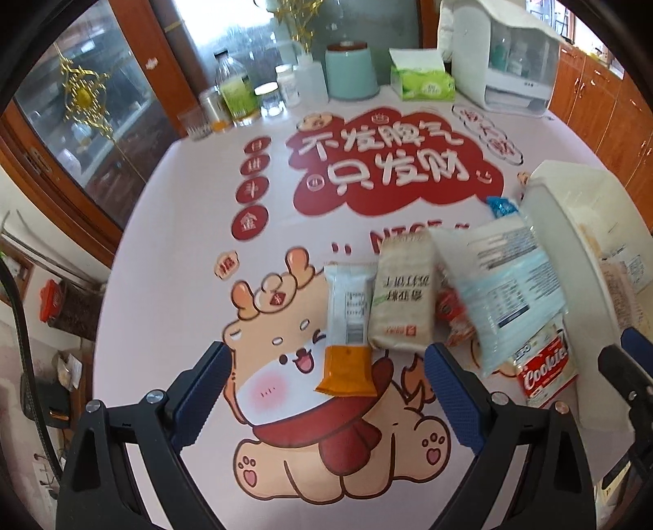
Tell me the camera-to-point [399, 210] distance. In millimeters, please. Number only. 291
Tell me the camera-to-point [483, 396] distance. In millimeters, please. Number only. 67
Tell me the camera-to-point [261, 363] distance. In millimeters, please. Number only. 234
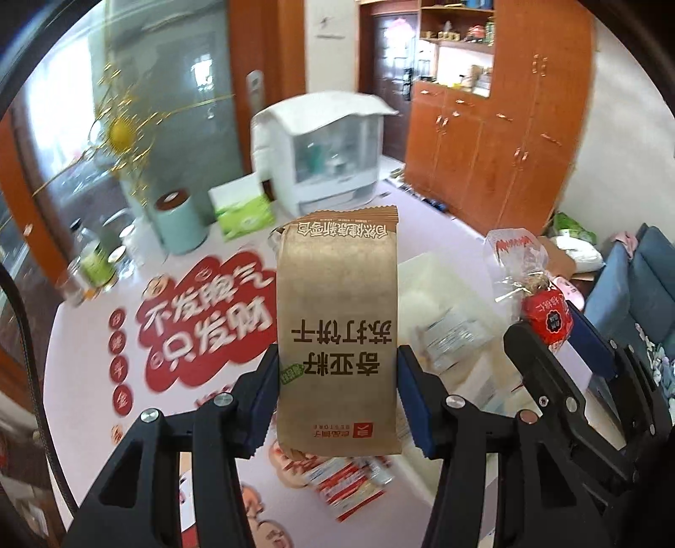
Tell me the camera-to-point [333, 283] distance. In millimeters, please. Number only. 115
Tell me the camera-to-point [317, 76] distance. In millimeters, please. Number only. 522
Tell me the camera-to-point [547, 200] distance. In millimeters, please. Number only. 1208
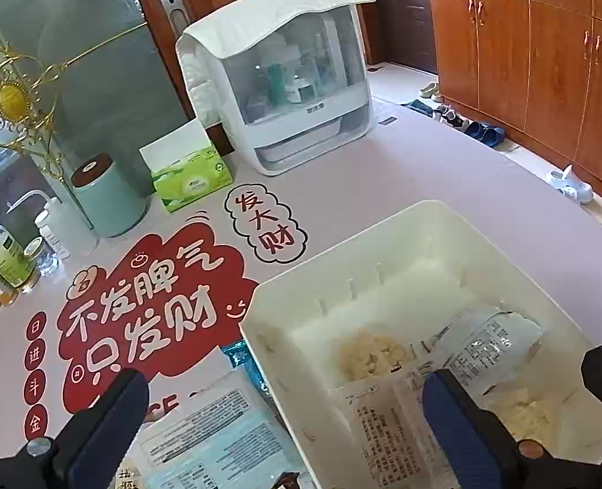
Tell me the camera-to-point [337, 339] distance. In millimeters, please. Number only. 371
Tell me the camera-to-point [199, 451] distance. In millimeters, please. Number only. 260
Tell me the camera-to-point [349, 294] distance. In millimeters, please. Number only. 393
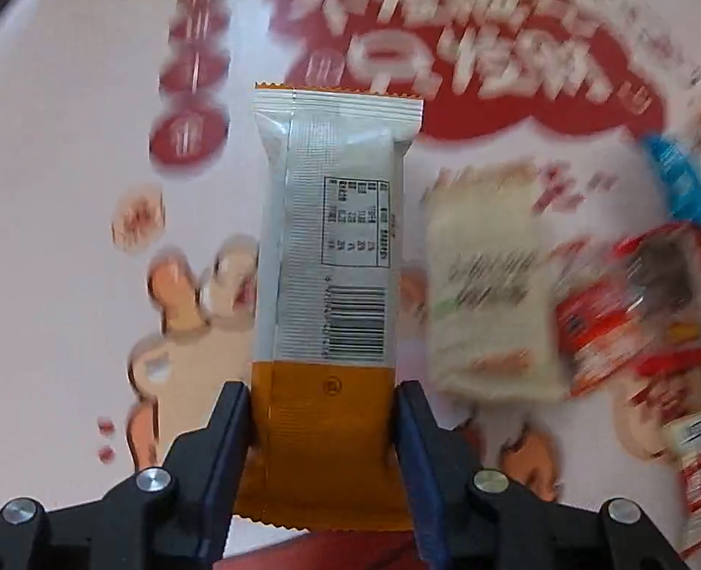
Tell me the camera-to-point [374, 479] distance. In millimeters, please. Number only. 108
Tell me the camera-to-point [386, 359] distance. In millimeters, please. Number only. 111
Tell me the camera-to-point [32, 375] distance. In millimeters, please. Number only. 207
